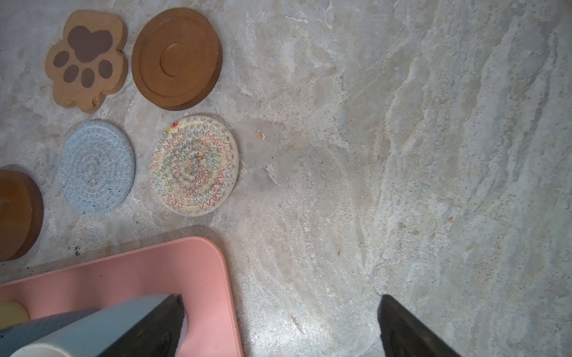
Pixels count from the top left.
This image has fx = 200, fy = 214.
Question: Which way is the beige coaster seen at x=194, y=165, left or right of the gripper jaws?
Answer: left

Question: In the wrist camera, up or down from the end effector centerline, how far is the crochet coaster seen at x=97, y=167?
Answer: up 0.4 centimetres

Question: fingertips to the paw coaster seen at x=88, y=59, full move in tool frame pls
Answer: left 23.3 centimetres, then up 11.5 centimetres, then forward 24.1 centimetres

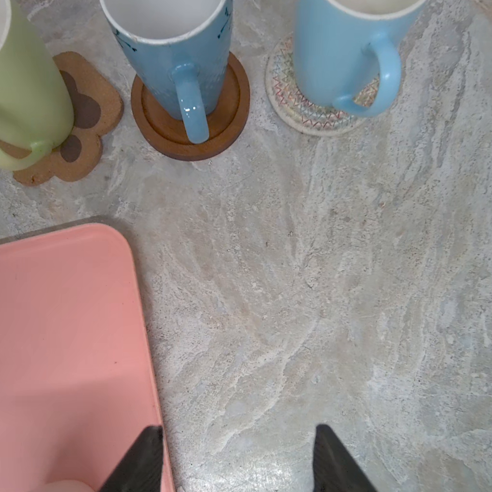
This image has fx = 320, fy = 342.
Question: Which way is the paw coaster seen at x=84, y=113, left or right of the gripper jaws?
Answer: left

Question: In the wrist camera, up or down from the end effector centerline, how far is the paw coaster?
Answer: up 6.5 centimetres

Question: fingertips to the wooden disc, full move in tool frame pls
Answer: left 0.2 centimetres, then up 6.5 centimetres, then forward 25.8 centimetres

